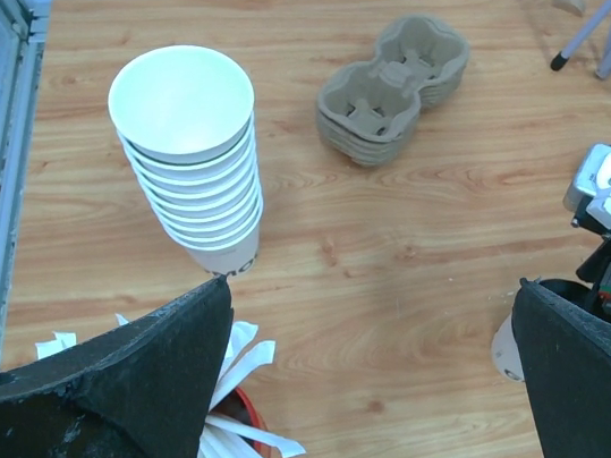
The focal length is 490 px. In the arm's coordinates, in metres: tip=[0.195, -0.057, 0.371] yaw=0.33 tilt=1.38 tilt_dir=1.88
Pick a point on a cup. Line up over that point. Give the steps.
Cup: at (183, 92)
Going straight down, the gripper lands at: (329, 425)
Error right in the picture ≈ -0.122 m
Error up in the picture ≈ 0.195 m
Picture right, in the arm's axes = (cos(yaw), sin(yaw)) = (cos(0.33), sin(0.33)) = (0.946, 0.324)
Picture up, in the arm's axes = (-sin(yaw), cos(yaw)) = (-0.324, 0.946)
Move = error right · picture right + error up · picture up = -0.122 · (0.946, 0.324) + 0.195 · (-0.324, 0.946) = (-0.179, 0.145) m
Target = tip + move = (0.195, -0.057) + (-0.179, 0.145) = (0.016, 0.088) m
Distance to move = √((-0.179)² + 0.145²) = 0.230 m
Lined up to begin with (within 0.02 m)? 0.230 ≥ 0.02, so no
